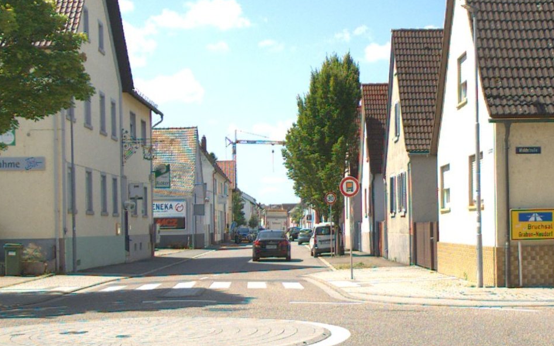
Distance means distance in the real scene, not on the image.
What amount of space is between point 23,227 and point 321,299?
706 inches

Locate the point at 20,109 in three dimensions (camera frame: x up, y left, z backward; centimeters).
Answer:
(138, 583, -2201)

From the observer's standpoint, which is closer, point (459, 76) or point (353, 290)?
point (353, 290)

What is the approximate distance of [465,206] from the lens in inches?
1007

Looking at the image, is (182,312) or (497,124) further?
(497,124)

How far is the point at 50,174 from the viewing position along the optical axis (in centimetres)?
3510

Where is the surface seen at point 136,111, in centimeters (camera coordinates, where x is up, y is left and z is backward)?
(305, 731, -5014)

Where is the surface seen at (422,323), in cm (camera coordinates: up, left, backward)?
(-213, -215, -1383)

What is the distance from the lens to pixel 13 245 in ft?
115

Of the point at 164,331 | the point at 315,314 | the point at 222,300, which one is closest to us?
the point at 164,331

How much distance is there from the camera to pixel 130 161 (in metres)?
48.0

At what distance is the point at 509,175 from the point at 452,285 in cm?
297

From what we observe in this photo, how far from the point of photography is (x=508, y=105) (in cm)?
2183

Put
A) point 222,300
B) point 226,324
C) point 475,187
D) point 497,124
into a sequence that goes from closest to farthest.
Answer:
point 226,324, point 222,300, point 497,124, point 475,187

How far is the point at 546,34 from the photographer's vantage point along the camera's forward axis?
23.7 meters

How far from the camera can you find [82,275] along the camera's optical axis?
33.8 metres

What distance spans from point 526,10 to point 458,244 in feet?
21.2

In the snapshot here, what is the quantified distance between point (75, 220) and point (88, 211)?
10.1 ft

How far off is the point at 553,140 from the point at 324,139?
27940mm

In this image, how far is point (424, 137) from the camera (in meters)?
36.1

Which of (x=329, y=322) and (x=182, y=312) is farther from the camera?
(x=182, y=312)

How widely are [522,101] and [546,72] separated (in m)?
1.31

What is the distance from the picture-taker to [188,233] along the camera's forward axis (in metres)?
73.3
